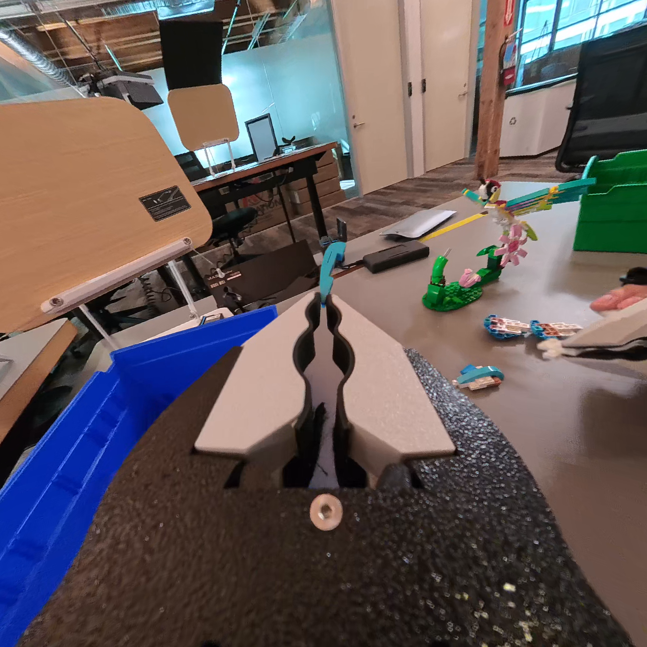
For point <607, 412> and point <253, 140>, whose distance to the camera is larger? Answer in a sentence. I think point <253, 140>.
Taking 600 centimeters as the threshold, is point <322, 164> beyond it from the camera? no
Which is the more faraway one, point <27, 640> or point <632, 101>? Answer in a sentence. It's point <632, 101>.
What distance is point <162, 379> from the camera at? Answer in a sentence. Its depth is about 35.4 centimeters.
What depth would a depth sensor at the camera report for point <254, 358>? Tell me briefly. Maybe 9.1 centimeters.
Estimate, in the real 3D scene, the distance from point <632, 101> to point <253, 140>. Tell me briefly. 241.9 centimeters or so.
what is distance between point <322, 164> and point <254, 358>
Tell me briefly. Close to 435.4 centimeters.
